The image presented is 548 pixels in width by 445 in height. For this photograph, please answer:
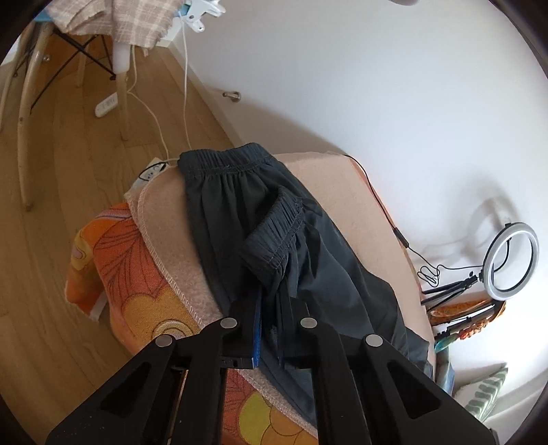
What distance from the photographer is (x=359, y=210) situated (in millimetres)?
364

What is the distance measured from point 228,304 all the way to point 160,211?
0.224 feet

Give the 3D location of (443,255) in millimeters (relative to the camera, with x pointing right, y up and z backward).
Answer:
(532, -86, -495)

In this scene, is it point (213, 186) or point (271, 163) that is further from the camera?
point (271, 163)

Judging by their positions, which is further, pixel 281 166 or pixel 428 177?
pixel 428 177

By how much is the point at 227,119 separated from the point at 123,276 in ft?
2.698

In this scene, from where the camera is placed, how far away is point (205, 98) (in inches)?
30.71

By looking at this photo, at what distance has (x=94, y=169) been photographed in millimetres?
374

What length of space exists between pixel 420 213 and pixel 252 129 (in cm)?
63.2

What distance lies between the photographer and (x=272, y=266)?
111 millimetres

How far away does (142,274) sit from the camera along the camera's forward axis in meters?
0.096

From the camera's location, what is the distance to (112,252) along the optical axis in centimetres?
9.0

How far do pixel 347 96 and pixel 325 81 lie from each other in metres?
0.084

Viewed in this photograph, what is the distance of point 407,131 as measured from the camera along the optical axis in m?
0.451

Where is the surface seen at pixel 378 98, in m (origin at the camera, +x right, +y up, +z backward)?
(0.296, 0.362, -0.458)

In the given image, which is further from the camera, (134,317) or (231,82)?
(231,82)

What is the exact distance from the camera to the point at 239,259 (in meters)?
0.126

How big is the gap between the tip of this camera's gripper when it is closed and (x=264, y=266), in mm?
25

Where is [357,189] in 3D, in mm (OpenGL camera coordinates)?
(177, 80, -414)

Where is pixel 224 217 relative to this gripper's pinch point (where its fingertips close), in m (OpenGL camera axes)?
(-0.030, 0.041, -0.003)

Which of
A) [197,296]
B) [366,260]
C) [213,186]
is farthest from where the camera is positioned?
[366,260]

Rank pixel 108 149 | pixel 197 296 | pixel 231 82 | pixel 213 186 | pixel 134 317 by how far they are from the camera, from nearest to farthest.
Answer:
1. pixel 134 317
2. pixel 197 296
3. pixel 213 186
4. pixel 108 149
5. pixel 231 82

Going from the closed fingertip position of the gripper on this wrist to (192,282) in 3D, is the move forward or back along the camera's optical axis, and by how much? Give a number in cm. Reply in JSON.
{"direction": "back", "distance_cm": 2.0}

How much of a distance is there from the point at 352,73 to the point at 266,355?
0.678 metres

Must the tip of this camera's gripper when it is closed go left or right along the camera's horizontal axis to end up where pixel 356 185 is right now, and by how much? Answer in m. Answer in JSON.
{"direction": "right", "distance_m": 0.180}

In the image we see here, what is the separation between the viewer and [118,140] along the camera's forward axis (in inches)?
17.44

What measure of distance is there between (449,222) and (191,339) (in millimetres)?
678
